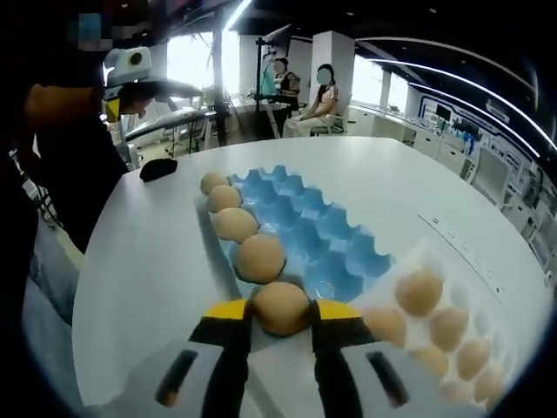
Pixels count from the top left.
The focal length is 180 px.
**Question:** Compute the depth difference, the point at (177, 115) minus the point at (144, 102).
**Answer:** That's about 20.2 centimeters.

**Question:** For the point at (399, 154) and the point at (343, 289), how much farther from the camera is the first?
**Answer:** Around 41.4 centimeters, I think.

**Question:** Depth of the point at (320, 284) from the viewer?
**Answer:** The point at (320, 284) sits about 14.1 centimeters away.

**Question:** So how far away from us is the point at (263, 259) in this picture?
**Answer:** Around 13.3 centimeters.

**Question:** How much distance separates the camera from the point at (253, 105)?
**Answer:** Its depth is about 161.0 centimeters.

